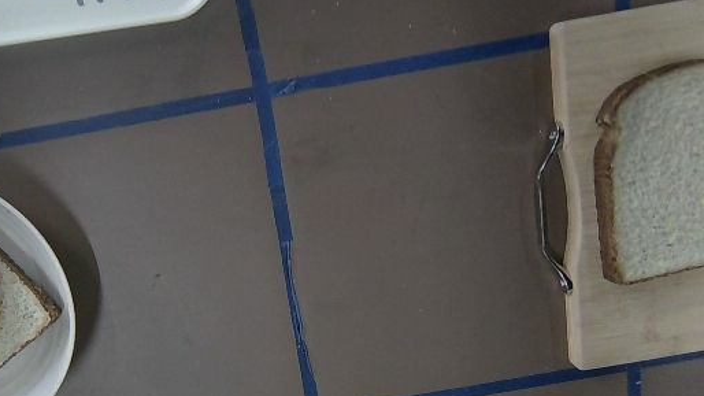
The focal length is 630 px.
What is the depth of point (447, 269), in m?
0.447
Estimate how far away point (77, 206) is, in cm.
43.2
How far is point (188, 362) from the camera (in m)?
0.462
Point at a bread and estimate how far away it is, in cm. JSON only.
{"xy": [651, 145], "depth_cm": 40.4}
